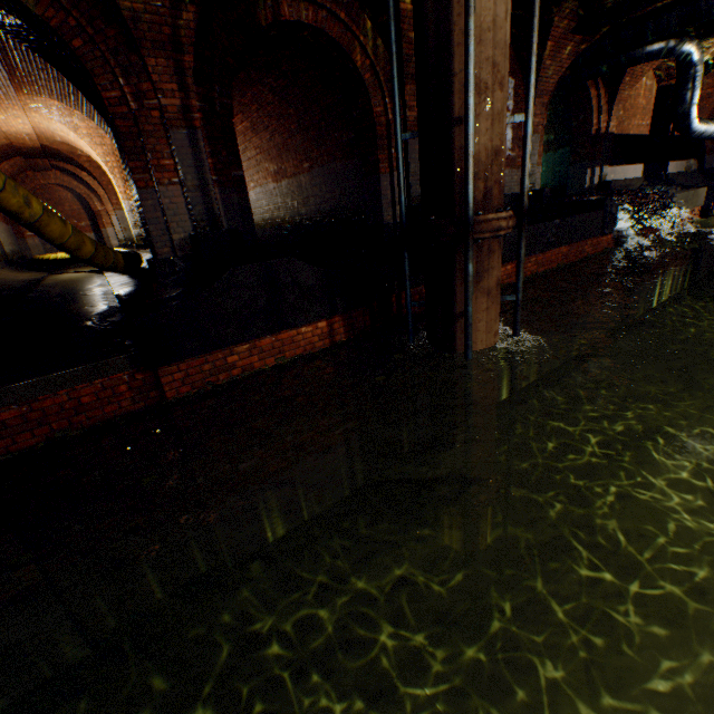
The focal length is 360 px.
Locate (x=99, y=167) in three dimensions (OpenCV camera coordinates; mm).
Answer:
(-11761, -8649, 16328)

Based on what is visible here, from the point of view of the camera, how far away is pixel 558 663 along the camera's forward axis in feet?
16.3

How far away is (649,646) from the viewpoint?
5043 mm

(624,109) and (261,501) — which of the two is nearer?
(261,501)

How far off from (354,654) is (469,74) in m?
7.27

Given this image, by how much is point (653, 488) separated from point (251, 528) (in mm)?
8125

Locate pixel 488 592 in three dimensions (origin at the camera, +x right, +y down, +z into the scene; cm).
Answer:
(213, 383, 580)

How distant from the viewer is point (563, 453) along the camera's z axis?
27.4 feet

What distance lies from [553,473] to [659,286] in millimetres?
11697

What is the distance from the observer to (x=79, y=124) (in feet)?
38.0

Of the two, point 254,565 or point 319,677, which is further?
point 254,565

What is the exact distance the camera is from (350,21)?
6809mm

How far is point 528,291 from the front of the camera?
29.0 ft

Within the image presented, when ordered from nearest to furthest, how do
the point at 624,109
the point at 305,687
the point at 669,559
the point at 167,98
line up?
the point at 305,687 < the point at 167,98 < the point at 669,559 < the point at 624,109

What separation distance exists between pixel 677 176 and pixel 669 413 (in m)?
16.2

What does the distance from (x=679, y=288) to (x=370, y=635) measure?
19.4 m

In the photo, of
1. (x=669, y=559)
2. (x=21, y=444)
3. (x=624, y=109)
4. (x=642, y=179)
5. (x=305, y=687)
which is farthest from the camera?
(x=642, y=179)

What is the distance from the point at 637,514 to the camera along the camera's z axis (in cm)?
682

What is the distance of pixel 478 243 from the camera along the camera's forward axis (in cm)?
436

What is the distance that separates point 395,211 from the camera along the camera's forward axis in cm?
857

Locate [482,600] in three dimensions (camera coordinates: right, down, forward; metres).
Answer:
(2.00, 3.89, 5.70)

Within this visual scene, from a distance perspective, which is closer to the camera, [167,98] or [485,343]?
[485,343]

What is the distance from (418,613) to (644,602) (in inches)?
139
